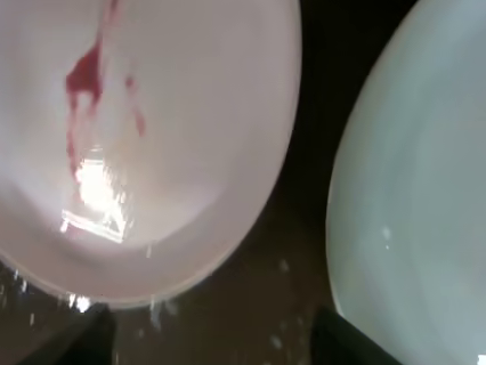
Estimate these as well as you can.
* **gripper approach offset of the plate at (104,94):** 8 centimeters
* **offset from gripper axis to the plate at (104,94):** Left by 4 centimeters; up by 4 centimeters
